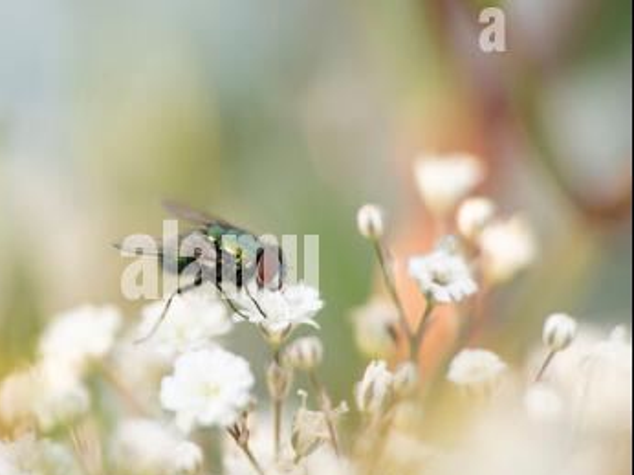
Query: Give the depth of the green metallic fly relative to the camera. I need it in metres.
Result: Roughly 0.097 m
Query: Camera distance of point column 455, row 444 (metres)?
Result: Roughly 0.102 m
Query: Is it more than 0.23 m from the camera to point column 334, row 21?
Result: No
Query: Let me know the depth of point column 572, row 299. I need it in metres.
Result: Roughly 0.112 m
